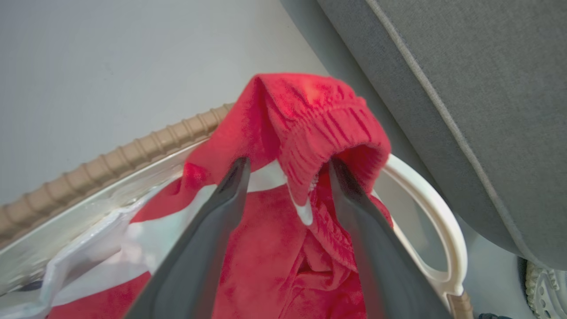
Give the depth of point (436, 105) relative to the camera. ~22.2 centimeters.
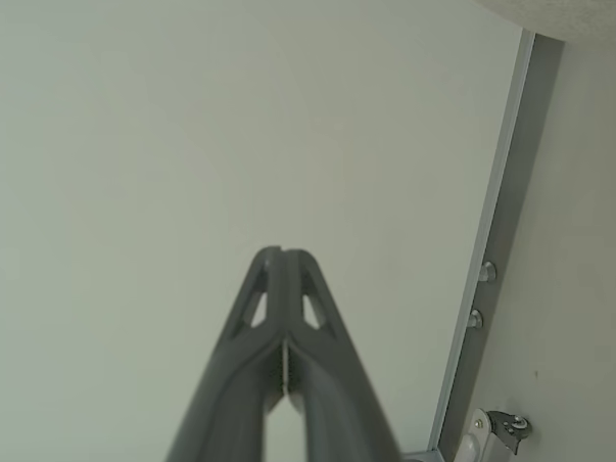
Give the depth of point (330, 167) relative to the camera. ~74.3 centimeters.
